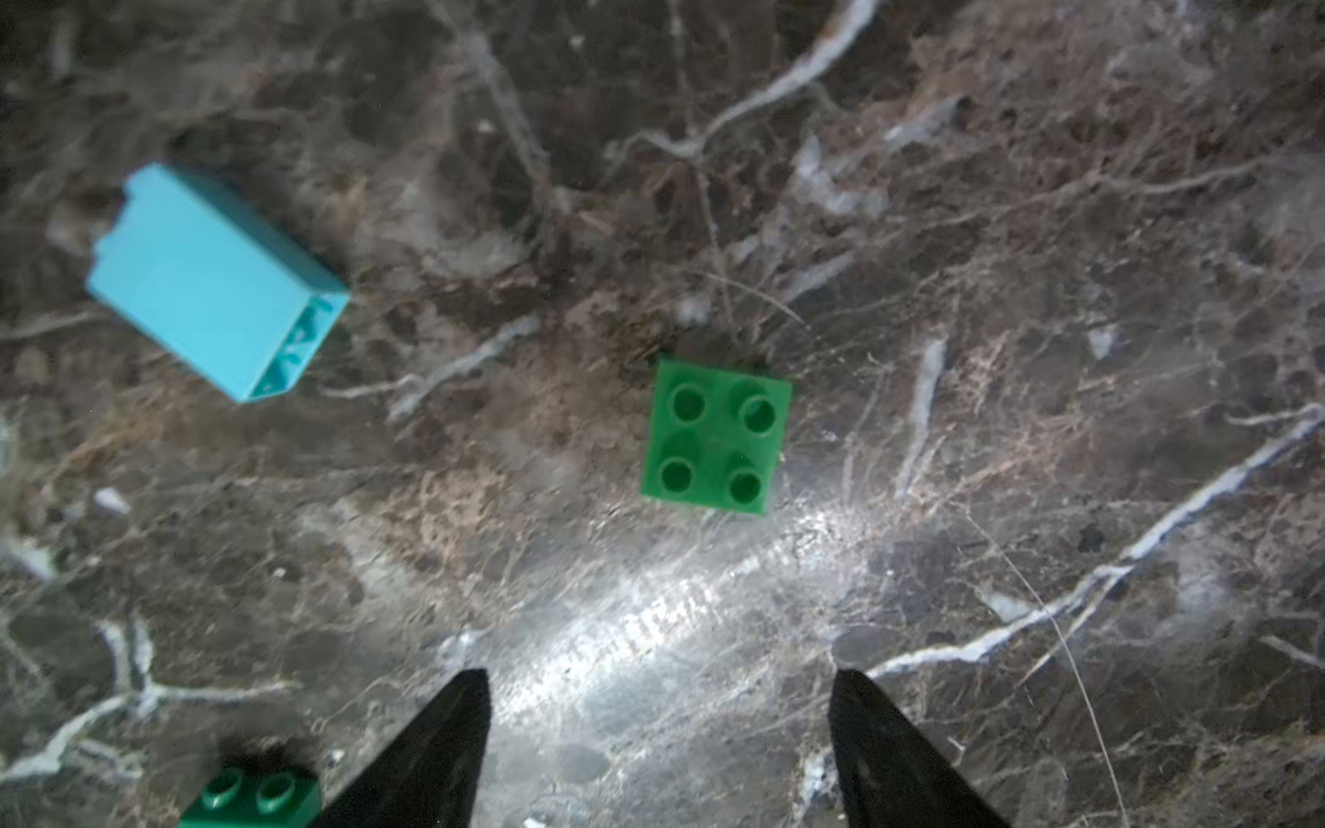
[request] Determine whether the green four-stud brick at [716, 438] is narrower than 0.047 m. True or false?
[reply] true
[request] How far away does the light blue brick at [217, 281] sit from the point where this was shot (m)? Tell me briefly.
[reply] Approximately 0.103 m.
